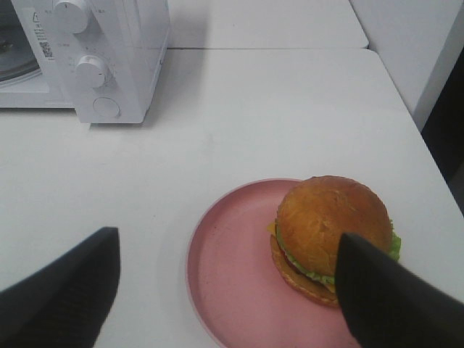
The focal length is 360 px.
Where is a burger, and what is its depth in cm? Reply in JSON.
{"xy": [330, 225], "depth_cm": 29.9}
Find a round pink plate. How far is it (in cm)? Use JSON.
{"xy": [232, 269], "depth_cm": 37.3}
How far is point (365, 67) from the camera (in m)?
0.651
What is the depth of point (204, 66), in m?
0.663
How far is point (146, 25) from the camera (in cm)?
53.7
